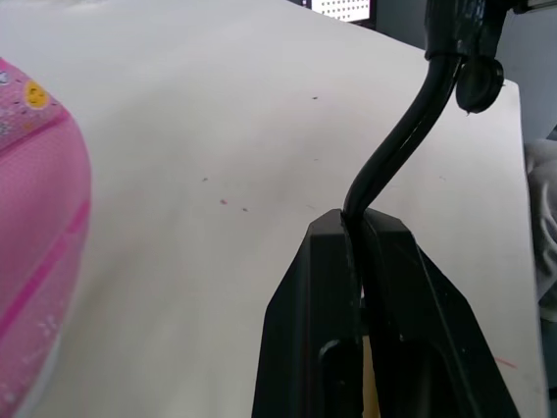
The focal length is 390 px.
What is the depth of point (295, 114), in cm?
38.0
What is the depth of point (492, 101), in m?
0.084
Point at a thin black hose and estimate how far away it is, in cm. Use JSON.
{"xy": [426, 109], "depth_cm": 8.3}
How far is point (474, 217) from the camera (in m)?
0.320
